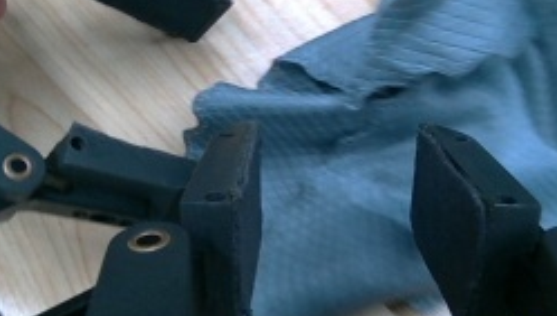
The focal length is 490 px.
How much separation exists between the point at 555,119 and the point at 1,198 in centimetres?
13.6

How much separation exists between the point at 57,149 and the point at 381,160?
7.2 centimetres

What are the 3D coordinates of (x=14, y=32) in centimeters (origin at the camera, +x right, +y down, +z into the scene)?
(-8.8, -4.2, 16.3)

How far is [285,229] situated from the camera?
0.347 ft

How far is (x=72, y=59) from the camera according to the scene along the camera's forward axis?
15.8 centimetres

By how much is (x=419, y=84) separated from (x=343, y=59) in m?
0.021

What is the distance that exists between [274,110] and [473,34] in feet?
0.202

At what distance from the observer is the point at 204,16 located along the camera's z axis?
15.1 centimetres

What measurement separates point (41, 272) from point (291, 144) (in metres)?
0.073

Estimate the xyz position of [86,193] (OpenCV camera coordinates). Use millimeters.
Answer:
(-40, 7, 103)

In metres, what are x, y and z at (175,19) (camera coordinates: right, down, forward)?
(-0.031, -0.043, 0.150)

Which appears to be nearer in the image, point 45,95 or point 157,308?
point 157,308

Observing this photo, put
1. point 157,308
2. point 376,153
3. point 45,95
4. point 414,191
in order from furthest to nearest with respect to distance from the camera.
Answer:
point 45,95
point 376,153
point 414,191
point 157,308

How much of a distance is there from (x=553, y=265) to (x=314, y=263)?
4.9cm

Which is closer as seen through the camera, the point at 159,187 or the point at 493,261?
the point at 493,261

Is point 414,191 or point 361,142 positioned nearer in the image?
point 414,191

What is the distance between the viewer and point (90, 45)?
16.1cm

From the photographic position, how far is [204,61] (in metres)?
0.158

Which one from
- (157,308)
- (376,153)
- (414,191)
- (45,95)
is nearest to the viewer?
(157,308)

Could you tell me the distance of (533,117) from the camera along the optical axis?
13.4 cm

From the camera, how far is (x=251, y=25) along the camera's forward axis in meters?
0.165

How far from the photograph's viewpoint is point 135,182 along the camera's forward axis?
0.344ft

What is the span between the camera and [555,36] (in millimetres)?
139
